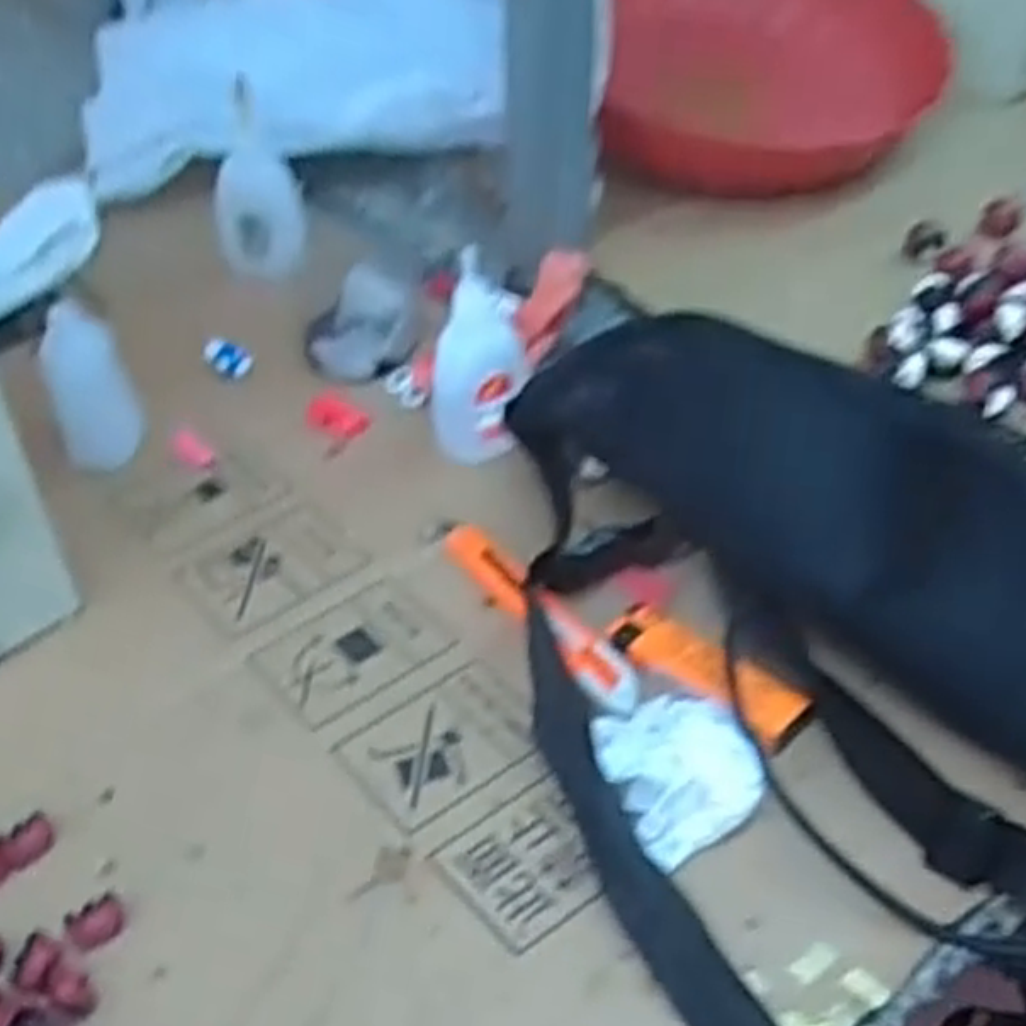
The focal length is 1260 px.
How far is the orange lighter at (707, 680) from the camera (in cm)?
47.3
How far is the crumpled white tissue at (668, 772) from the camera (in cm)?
44.4
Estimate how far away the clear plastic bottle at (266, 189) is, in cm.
65.2
